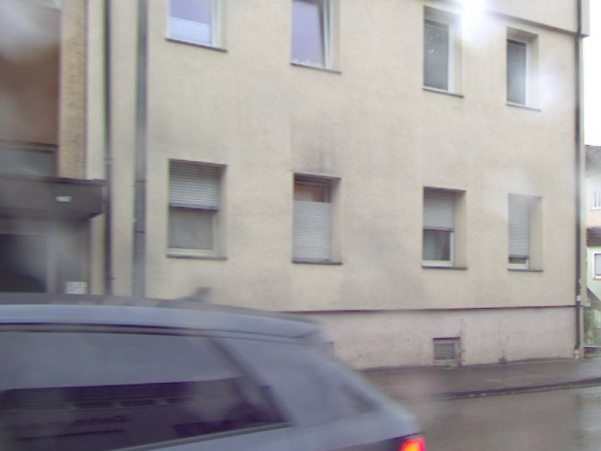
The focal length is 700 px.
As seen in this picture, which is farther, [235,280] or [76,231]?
[235,280]

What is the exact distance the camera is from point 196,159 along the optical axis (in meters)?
10.1

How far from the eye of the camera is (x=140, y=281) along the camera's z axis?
943cm

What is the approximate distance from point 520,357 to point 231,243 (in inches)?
231

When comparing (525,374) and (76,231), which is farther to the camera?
(525,374)

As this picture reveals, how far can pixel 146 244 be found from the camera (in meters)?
9.67

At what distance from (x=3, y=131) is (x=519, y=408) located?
9.45 meters

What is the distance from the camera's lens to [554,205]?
13.1m

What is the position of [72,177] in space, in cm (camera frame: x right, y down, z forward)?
(-295, -59, 947)

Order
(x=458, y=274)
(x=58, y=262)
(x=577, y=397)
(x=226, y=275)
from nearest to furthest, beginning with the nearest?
(x=58, y=262)
(x=226, y=275)
(x=458, y=274)
(x=577, y=397)

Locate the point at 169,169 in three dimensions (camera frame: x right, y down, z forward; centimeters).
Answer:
(-184, -75, 1020)

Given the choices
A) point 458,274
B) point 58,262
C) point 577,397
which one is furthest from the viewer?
point 577,397

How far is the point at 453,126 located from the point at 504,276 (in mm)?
2753

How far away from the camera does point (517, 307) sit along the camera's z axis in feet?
41.5

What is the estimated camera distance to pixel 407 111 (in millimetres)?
11786

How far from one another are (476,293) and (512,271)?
3.15 feet

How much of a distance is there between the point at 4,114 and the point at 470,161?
24.2 feet

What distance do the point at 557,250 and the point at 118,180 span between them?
26.8ft

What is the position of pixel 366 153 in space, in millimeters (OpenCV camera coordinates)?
(1086, -1105, 11325)

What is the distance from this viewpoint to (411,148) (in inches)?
464

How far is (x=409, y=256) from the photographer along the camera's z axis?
456 inches

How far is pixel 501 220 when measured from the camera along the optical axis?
41.0 ft
